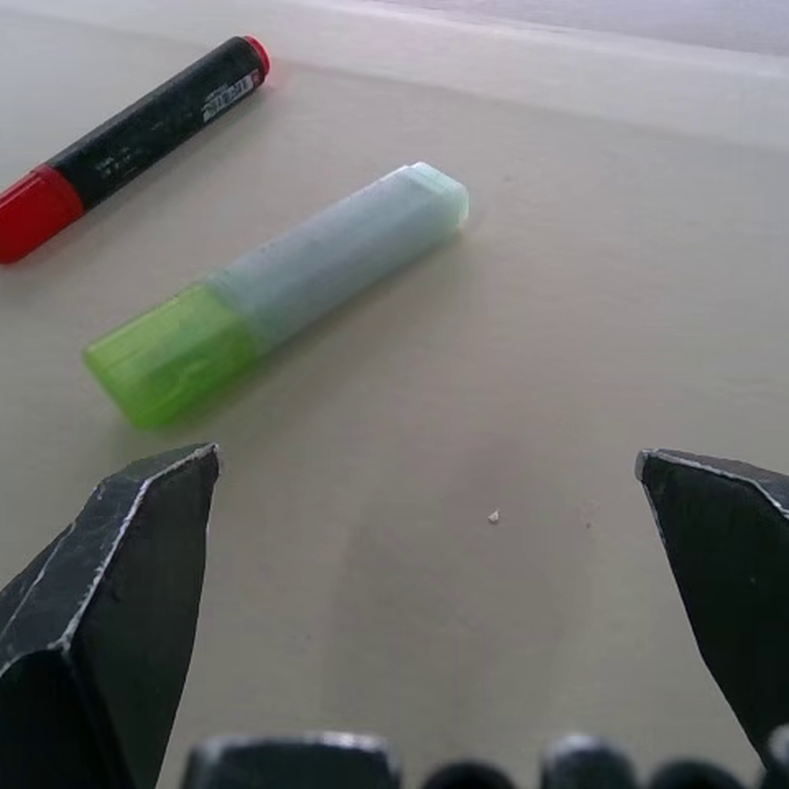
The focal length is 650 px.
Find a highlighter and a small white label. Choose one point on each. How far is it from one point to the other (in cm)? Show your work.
Highlighter: at (194, 344), depth ≈ 15.8 cm
Small white label: at (227, 94), depth ≈ 23.0 cm
Difference in the image plane ≈ 9.5 cm
Depth difference = 23.0 − 15.8 = 7.2 cm
Distance = √(difference in the image plane² + depth difference²) = √(9.5² + 7.2²) = 11.9 cm
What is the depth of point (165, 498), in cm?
7.8
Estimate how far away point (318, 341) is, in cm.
17.5
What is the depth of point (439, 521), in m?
0.14
